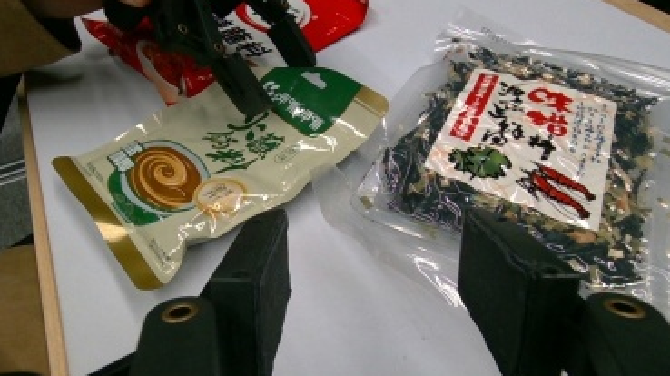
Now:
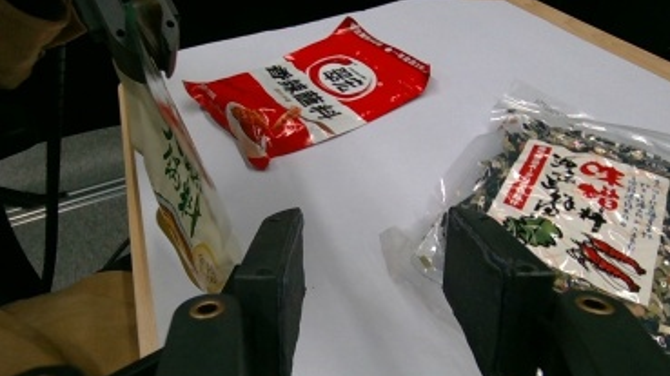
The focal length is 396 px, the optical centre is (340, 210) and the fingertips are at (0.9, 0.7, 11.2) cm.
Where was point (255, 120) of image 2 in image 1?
[170, 59]
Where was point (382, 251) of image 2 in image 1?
[316, 193]
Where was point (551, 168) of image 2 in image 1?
[498, 96]
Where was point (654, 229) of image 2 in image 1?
[603, 154]
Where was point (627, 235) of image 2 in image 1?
[576, 161]
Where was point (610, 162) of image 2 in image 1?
[558, 88]
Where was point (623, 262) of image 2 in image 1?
[573, 189]
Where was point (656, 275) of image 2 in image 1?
[605, 199]
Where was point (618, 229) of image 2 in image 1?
[567, 156]
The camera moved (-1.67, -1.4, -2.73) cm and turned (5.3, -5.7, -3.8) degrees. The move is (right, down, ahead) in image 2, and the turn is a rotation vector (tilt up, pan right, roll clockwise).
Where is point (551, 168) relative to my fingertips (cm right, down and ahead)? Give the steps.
In image 1: (498, 96)
Lens distortion: small
Corrected for the turn = (498, 96) rotated by (-5.3, 5.7, 3.8) degrees = (548, 143)
Disparity in y = 143 - 168 = -25 px
Pixels from centre = 143 - 210 = -67 px
Depth = (focal length * move down - pixels from centre * move ahead) / disparity = (396 * (-1.4) - (-67) * (-2.73)) / (-25) = (-554.4 - 182.91) / (-25) = -737.31 / (-25) = 29.5 cm
Right of the camera = (x - centre x) * depth / focal length = (551 - 340) * 29.5 / 396 = 15.7 cm
Down from the camera = (y - centre y) * depth / focal length = (168 - 210) * 29.5 / 396 = -3.1 cm
From the fingertips = (right, down, depth) - fingertips = (15.7, -3.1, 29.5) - (0.9, 0.7, 11.2) = (14.8, -3.8, 18.3) cm
Would closing now pinch that exact spot? no
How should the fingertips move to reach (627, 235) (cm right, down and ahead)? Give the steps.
In image 1: (576, 161)
Lens distortion: small
Corrected for the turn = (576, 161) rotated by (-5.3, 5.7, 3.8) degrees = (633, 214)
Disparity in y = 214 - 235 = -21 px
Pixels from centre = 214 - 210 = 4 px
Depth = (focal length * move down - pixels from centre * move ahead) / disparity = (396 * (-1.4) - 4 * (-2.73)) / (-21) = (-554.4 - (-10.92)) / (-21) = -543.48 / (-21) = 25.9 cm
Right of the camera = (x - centre x) * depth / focal length = (627 - 340) * 25.9 / 396 = 18.8 cm
Down from the camera = (y - centre y) * depth / focal length = (235 - 210) * 25.9 / 396 = 1.6 cm
From the fingertips = (right, down, depth) - fingertips = (18.8, 1.6, 25.9) - (0.9, 0.7, 11.2) = (17.9, 0.9, 14.7) cm
Would closing now pinch that exact spot? no
